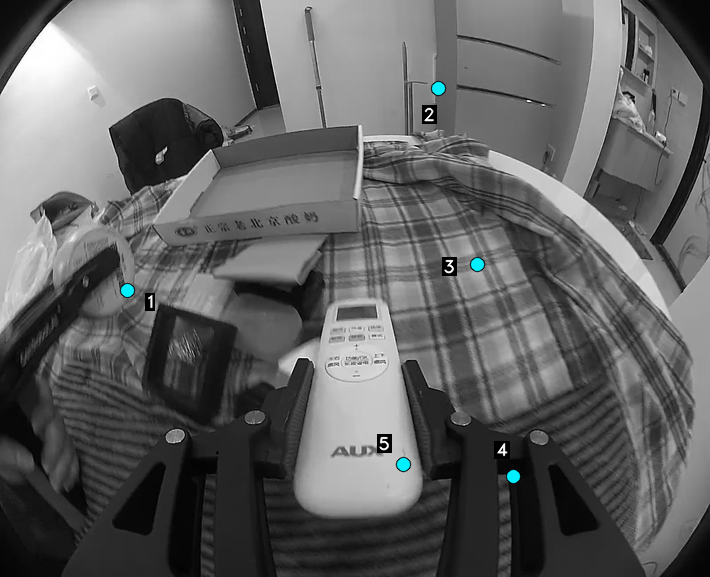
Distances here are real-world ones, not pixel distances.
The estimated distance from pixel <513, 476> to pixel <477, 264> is 7 in.
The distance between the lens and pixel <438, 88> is 44 in.
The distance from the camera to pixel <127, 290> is 6 in.
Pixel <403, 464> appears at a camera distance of 3 in.
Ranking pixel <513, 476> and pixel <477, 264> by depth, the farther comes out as pixel <477, 264>.
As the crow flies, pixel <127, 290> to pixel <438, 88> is 64 in.
